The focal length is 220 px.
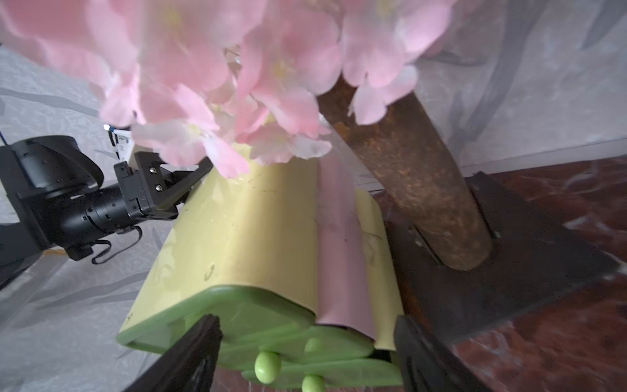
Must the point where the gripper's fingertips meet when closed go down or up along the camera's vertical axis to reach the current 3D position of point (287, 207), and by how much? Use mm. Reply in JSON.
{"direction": "up", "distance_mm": 44}

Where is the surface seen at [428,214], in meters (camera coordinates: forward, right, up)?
(0.180, 0.100, -0.013)

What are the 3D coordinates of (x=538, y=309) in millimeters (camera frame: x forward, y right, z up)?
(183, 194, -87)

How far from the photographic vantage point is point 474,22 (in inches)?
8.22

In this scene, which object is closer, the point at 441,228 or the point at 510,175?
the point at 441,228

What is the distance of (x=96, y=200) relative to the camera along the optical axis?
271mm

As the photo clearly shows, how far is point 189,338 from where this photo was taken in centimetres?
7.7

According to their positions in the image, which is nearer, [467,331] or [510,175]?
[467,331]

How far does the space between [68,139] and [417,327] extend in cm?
41.1

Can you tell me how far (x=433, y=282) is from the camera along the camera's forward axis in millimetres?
245

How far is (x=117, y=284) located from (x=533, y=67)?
839mm

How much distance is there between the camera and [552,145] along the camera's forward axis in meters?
0.255

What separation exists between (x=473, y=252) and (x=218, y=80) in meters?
0.248

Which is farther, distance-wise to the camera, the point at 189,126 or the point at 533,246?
the point at 533,246

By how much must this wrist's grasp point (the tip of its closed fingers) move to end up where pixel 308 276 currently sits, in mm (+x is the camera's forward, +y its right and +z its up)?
(54, 1, 1)

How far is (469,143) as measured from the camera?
0.979ft

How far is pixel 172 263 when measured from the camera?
19.3cm

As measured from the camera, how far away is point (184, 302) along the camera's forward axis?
5.52 inches

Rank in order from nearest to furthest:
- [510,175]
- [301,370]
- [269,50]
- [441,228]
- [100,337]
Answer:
[269,50] → [441,228] → [301,370] → [510,175] → [100,337]

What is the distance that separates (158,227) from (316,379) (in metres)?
0.576

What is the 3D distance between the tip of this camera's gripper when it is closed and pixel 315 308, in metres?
0.052

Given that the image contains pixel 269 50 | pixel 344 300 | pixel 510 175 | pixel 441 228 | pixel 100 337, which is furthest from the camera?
pixel 100 337

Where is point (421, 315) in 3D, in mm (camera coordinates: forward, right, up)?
(237, 125, -119)

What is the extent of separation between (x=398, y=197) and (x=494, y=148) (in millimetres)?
213

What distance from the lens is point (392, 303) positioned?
20.7 cm

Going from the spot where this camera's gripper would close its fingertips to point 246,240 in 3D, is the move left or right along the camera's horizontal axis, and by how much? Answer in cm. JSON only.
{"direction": "left", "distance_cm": 3.8}

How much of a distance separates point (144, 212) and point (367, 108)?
270mm
